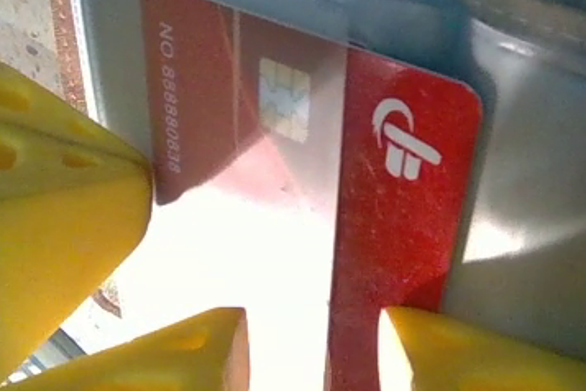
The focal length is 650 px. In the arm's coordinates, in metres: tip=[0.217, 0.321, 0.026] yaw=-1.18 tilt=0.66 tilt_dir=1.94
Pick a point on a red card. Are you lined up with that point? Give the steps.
Red card: at (411, 119)
Going straight down, the gripper lands at: (341, 313)
Offset right in the image ≈ 0.009 m
Offset up in the image ≈ 0.036 m
Image right, in the arm's axes = (cos(yaw), sin(yaw)) = (cos(-1.18), sin(-1.18)) = (0.381, -0.925)
Image up, in the arm's axes = (-sin(yaw), cos(yaw)) = (0.925, 0.381)
Move = offset right × image right + offset up × image up = 0.009 × (0.381, -0.925) + 0.036 × (0.925, 0.381) = (0.037, 0.005) m
New position = tip + move = (0.217, 0.321) + (0.037, 0.005) = (0.254, 0.326) m
Distance to move = √(0.037² + 0.005²) = 0.037 m
Lined up (within 0.02 m)? 0.037 ≥ 0.02, so no
